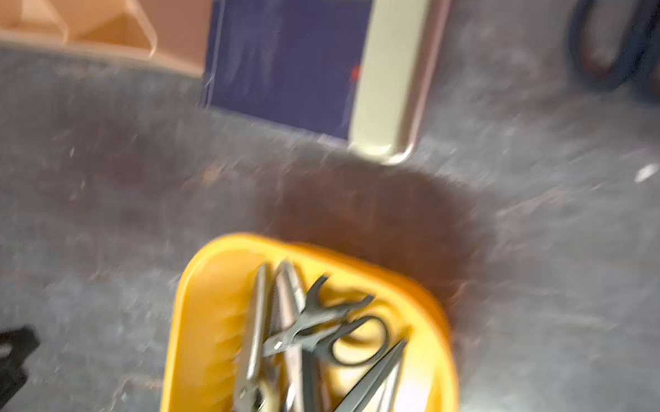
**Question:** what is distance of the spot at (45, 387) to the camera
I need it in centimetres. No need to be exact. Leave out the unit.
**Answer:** 41

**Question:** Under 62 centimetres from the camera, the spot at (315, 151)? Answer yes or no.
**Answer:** Yes.

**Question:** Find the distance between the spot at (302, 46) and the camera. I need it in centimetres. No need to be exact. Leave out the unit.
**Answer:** 25

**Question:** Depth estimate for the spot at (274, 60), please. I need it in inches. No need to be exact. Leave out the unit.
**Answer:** 10

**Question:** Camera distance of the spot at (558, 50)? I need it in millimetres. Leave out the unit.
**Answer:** 194

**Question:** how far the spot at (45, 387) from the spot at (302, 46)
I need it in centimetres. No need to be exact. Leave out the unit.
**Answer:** 43

